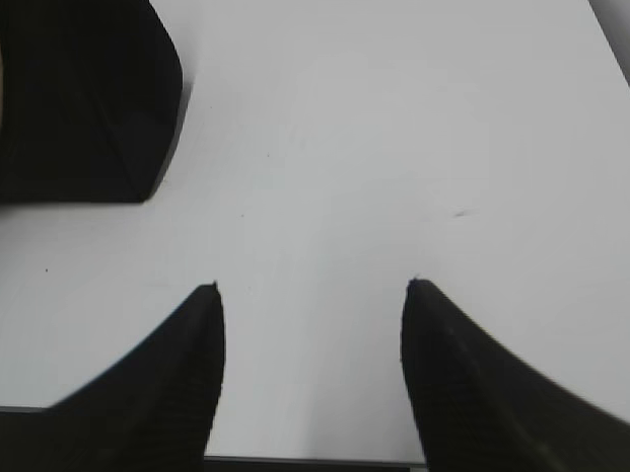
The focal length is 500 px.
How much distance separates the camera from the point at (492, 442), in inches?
2.7 inches

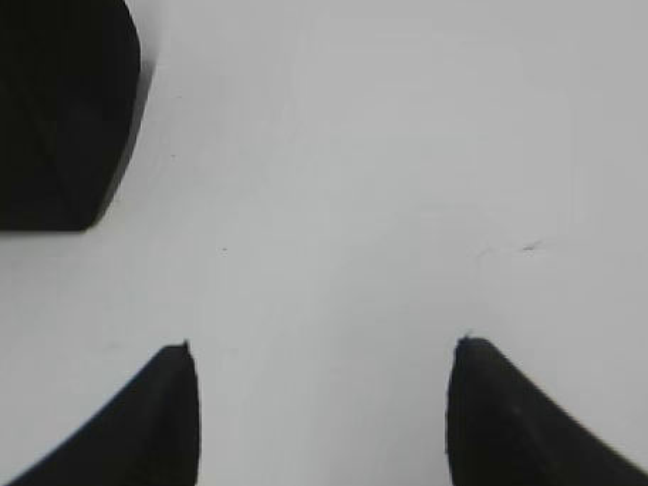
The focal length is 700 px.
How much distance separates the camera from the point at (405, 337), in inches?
15.1 inches

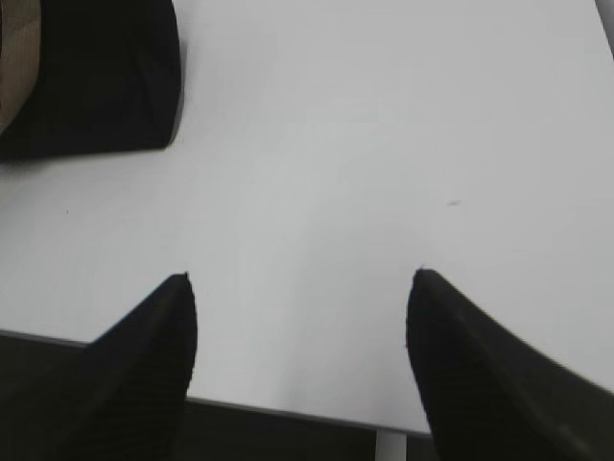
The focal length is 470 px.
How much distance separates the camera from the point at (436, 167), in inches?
17.5 inches

